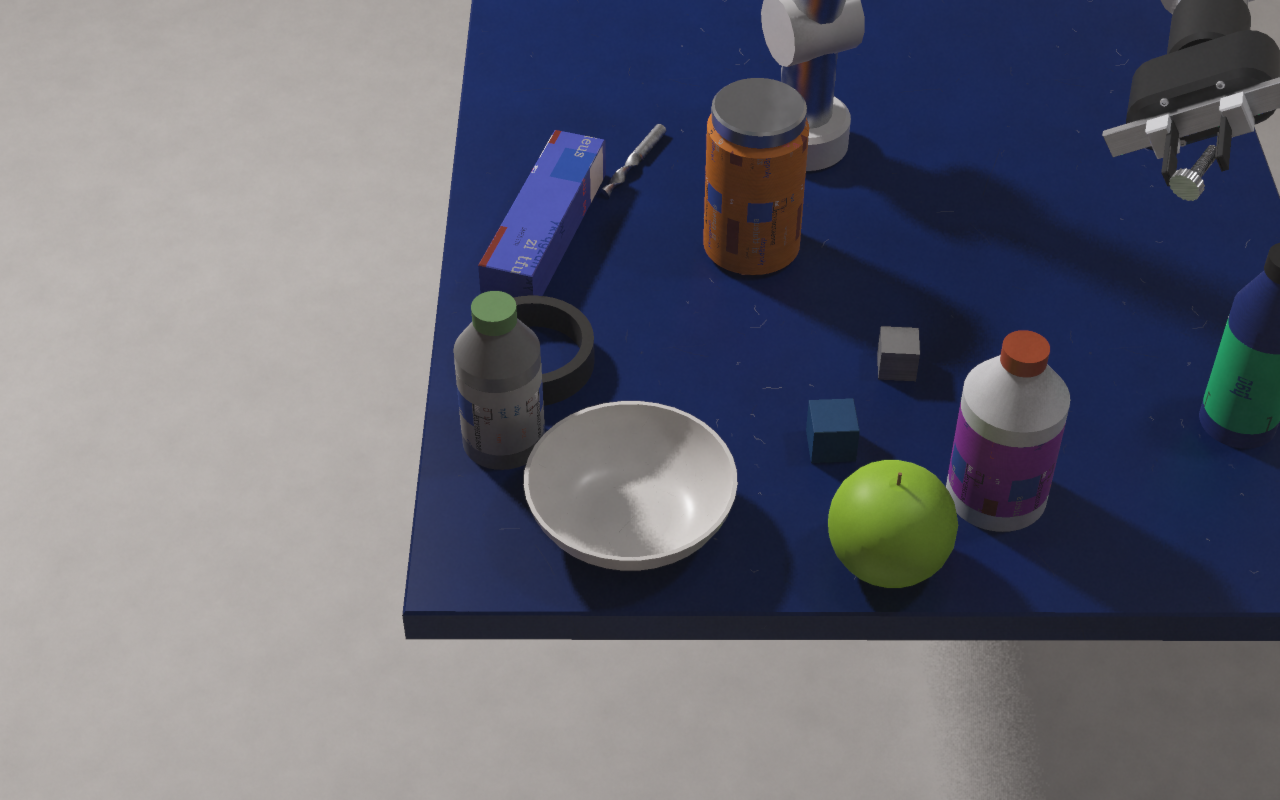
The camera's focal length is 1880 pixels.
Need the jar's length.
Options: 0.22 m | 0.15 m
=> 0.15 m
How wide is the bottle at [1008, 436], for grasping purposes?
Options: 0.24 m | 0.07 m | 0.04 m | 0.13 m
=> 0.07 m
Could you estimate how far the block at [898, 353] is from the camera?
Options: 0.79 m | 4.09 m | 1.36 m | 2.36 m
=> 1.36 m
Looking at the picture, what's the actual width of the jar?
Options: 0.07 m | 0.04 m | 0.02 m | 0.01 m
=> 0.07 m
